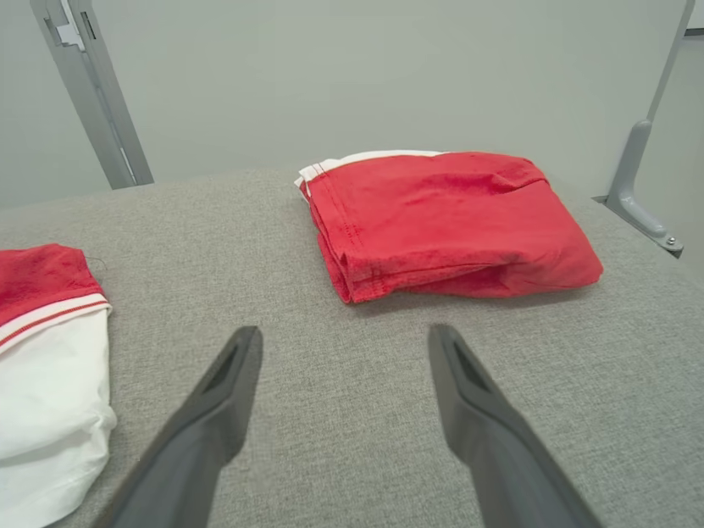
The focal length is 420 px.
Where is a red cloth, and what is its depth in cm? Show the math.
Location: (448, 223)
Endpoints: (318, 230), (574, 221)
Apparent size = sqrt((574 - 318)^2 + (230 - 221)^2) = 256 px
Physical size ≈ 15.9 cm
Depth = focal length * physical size / apparent size = 420 * 15.9 / 256 = 26.1 cm
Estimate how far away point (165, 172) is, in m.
0.697
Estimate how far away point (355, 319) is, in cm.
24.3
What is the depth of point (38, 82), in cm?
56.9
